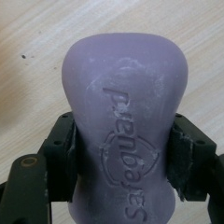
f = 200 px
**Question:** The point at (57,101) is how far from the camera?
**Answer:** 0.159 metres

**Question:** Estimate the distance between the camera and the point at (33,97).
**Answer:** 0.157 metres

**Question:** For this image, determine the depth of the point at (143,91).
**Answer:** 0.069 metres

